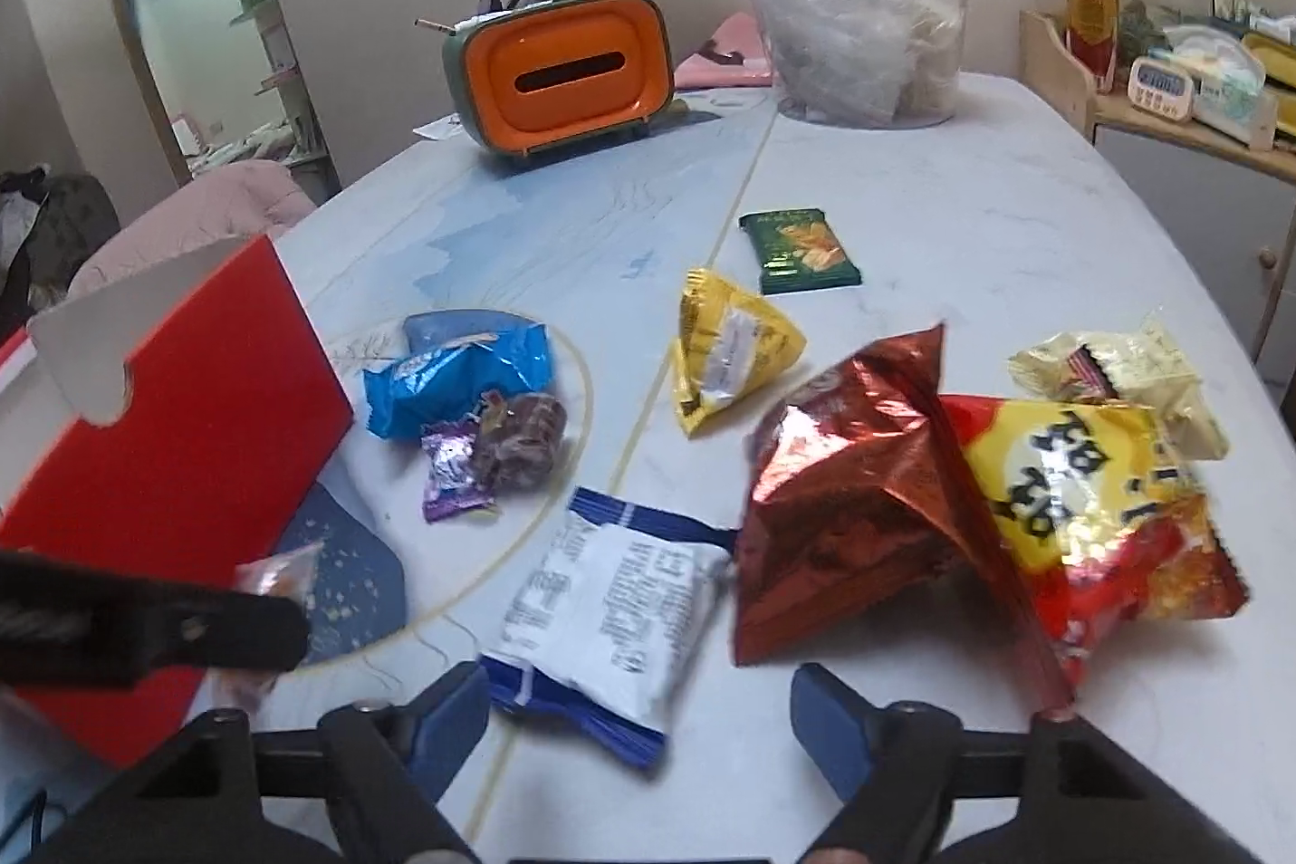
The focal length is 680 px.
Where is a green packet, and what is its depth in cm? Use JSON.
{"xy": [799, 254], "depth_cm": 33.0}
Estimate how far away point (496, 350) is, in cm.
28.2
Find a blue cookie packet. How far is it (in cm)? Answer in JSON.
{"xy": [431, 388], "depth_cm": 27.2}
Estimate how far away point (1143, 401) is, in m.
0.185
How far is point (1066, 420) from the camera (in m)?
0.150
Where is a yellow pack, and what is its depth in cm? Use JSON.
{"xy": [734, 343], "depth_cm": 25.1}
